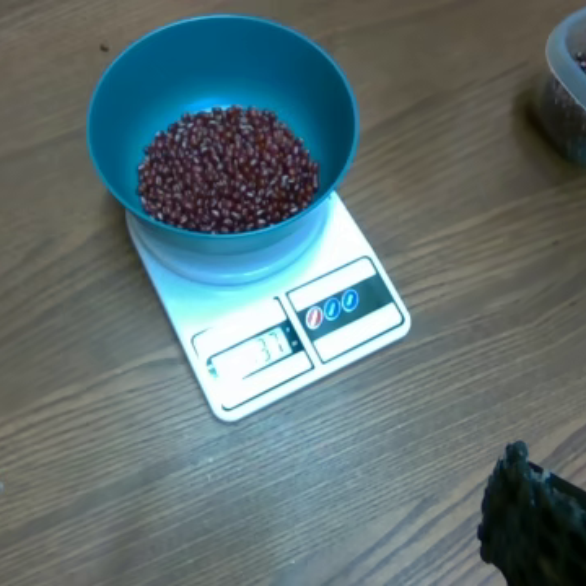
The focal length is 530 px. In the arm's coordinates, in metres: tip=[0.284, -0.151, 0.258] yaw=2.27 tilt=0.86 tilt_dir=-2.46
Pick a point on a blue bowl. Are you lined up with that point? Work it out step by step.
Blue bowl: at (222, 59)
Going straight down, the gripper lands at: (234, 508)
Gap right in the image ≈ -0.014 m
Gap up in the image ≈ 0.295 m
Image right, in the arm's axes = (cos(yaw), sin(yaw)) = (cos(2.27), sin(2.27)) = (-0.644, 0.765)
Image up, in the arm's axes = (-sin(yaw), cos(yaw)) = (-0.765, -0.644)
Move = gap right · image right + gap up · image up = -0.014 · (-0.644, 0.765) + 0.295 · (-0.765, -0.644) = (-0.217, -0.201) m
Goal = tip + move = (0.284, -0.151) + (-0.217, -0.201) = (0.067, -0.352) m
Length of the move = √((-0.217)² + (-0.201)²) = 0.296 m
Lined up (within 0.02 m)? 0.296 ≥ 0.02, so no
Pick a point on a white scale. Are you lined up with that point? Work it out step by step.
White scale: at (287, 310)
Going straight down, the gripper lands at: (234, 508)
Gap right in the image ≈ 0.034 m
Gap up in the image ≈ 0.128 m
Image right, in the arm's axes = (cos(yaw), sin(yaw)) = (cos(2.27), sin(2.27)) = (-0.644, 0.765)
Image up, in the arm's axes = (-sin(yaw), cos(yaw)) = (-0.765, -0.644)
Move = gap right · image right + gap up · image up = 0.034 · (-0.644, 0.765) + 0.128 · (-0.765, -0.644) = (-0.120, -0.056) m
Goal = tip + move = (0.284, -0.151) + (-0.120, -0.056) = (0.164, -0.207) m
Length of the move = √((-0.120)² + (-0.056)²) = 0.132 m
Lined up (within 0.02 m)? 0.132 ≥ 0.02, so no
